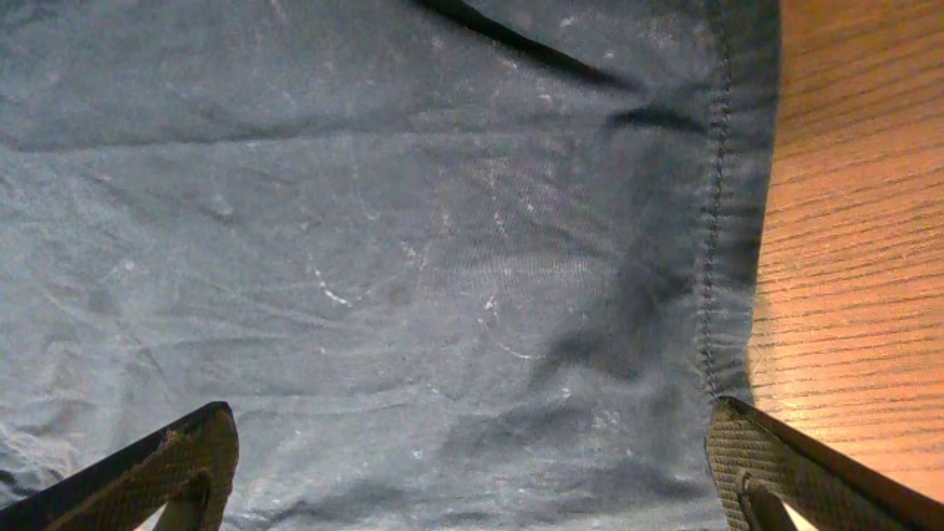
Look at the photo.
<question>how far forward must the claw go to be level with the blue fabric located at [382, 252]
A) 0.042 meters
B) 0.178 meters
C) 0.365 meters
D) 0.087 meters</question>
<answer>D)</answer>
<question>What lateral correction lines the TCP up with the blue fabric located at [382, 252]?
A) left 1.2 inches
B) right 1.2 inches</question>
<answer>A)</answer>
